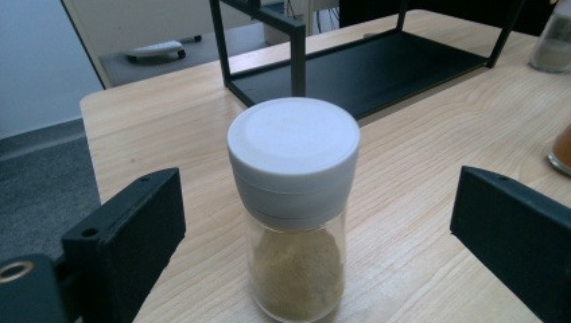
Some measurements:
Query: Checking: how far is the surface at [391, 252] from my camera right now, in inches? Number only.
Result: 9.2
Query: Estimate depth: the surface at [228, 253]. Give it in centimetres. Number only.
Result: 23.7
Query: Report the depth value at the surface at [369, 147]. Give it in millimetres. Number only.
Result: 334
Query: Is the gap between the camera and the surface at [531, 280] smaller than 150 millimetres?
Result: Yes
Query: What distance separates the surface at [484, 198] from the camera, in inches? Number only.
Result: 3.3
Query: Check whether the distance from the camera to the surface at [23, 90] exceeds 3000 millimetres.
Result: No
